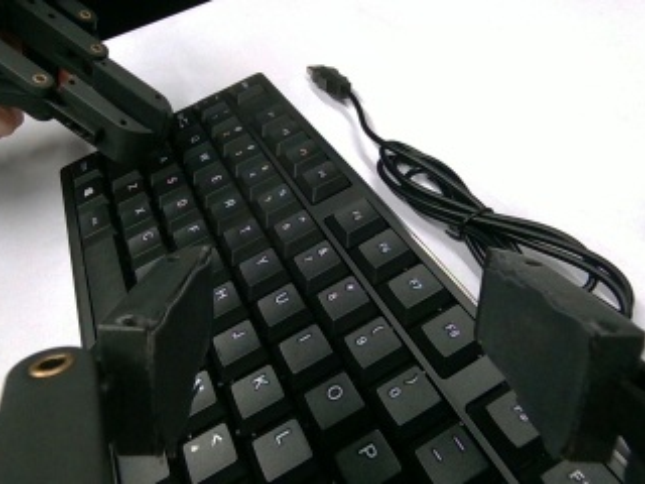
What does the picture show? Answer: A black keyboard and its coiled USB cable lie on a white surface, with dark gripper fingers in the foreground and another dark jointed device at the upper left.
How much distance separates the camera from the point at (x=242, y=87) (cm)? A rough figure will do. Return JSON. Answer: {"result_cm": 25}
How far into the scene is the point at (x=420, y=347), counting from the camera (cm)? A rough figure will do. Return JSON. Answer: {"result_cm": 14}
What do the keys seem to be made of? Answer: Black plastic
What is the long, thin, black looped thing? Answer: A coiled USB cable
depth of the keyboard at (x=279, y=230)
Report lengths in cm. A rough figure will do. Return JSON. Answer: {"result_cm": 17}
